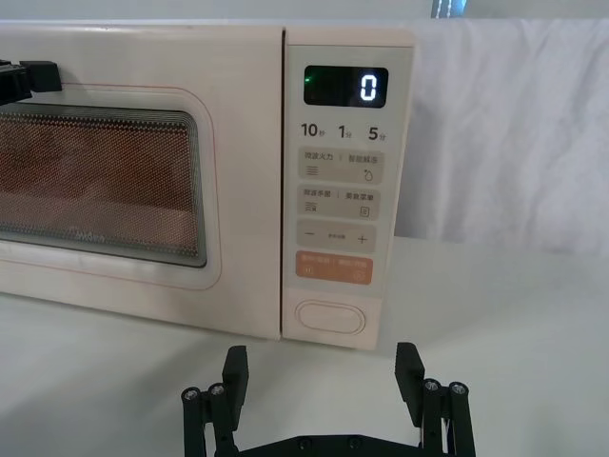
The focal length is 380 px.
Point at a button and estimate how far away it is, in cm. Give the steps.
Location: (330, 317)
Edges: (295, 312), (364, 322)
Size in the image = √((364 − 295)² + (322 − 312)²) = 70 px
Actual size ≈ 5.7 cm
Distance = focal length × actual size ÷ size in the image = 380 × 5.7 ÷ 70 = 30.9 cm
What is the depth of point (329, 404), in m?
0.279
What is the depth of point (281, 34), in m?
0.233
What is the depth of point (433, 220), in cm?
62.7
